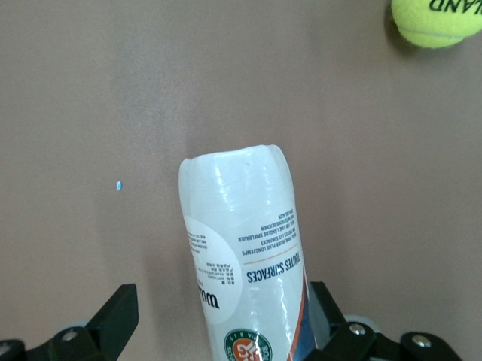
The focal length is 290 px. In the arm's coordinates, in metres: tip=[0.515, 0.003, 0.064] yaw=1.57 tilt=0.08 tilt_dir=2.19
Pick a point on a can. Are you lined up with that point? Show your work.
Can: pixel (242, 255)
Where the gripper would land: (223, 283)
Offset right in the image ≈ 0.011 m
Offset up in the image ≈ 0.017 m
Image right, in the arm's axes = (cos(yaw), sin(yaw)) = (cos(1.57), sin(1.57)) = (0.001, 1.000)
Image up, in the arm's axes = (-sin(yaw), cos(yaw)) = (-1.000, 0.001)
Move = offset right × image right + offset up × image up = 0.011 × (0.001, 1.000) + 0.017 × (-1.000, 0.001) = (-0.017, 0.011) m
Target = tip + move = (0.515, 0.003) + (-0.017, 0.011) = (0.498, 0.014) m
Distance to move = √((-0.017)² + 0.011²) = 0.02025 m
Lined up (within 0.02 m)? 0.02025 ≥ 0.02, so no
